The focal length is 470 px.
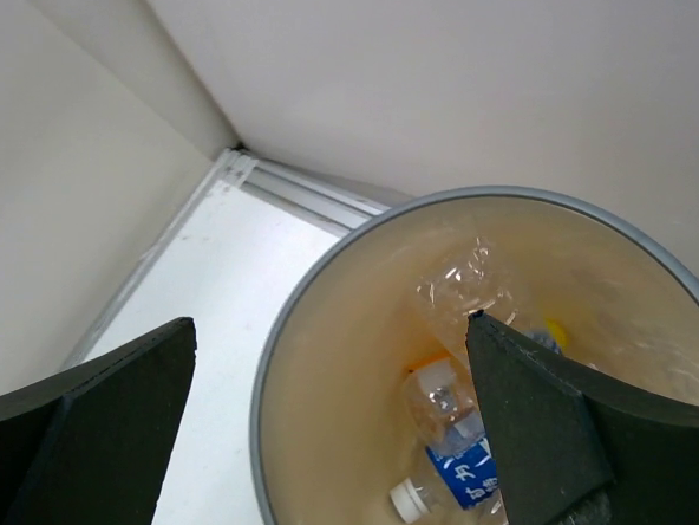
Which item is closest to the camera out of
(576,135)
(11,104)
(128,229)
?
(576,135)

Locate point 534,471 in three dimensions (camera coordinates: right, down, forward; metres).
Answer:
(0.038, 0.043, 0.096)

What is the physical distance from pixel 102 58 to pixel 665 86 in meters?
0.639

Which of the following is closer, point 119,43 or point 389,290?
point 389,290

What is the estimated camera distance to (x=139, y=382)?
0.358 feet

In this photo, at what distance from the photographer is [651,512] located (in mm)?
62

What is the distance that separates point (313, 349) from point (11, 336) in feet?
1.935

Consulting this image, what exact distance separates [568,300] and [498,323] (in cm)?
20.0

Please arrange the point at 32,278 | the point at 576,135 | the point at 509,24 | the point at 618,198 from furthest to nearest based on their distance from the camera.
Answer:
1. the point at 32,278
2. the point at 618,198
3. the point at 576,135
4. the point at 509,24

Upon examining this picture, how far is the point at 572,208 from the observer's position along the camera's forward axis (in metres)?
0.242

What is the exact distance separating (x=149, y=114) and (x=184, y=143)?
7.5 centimetres

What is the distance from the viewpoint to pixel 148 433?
0.112 metres

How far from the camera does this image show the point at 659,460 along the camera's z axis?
2.26 inches

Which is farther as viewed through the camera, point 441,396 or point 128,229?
point 128,229

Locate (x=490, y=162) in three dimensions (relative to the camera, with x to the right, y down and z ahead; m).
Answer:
(0.134, -0.095, 0.445)

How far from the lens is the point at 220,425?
0.557m

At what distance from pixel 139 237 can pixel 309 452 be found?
1.929 feet

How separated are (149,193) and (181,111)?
0.138 meters

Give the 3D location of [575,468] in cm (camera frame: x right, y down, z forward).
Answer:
(3.8, 3.5, 7.9)

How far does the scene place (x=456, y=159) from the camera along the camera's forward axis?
474 mm

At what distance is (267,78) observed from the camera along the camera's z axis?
0.575 m

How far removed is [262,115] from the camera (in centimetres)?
66.6

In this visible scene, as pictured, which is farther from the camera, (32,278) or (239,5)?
(32,278)
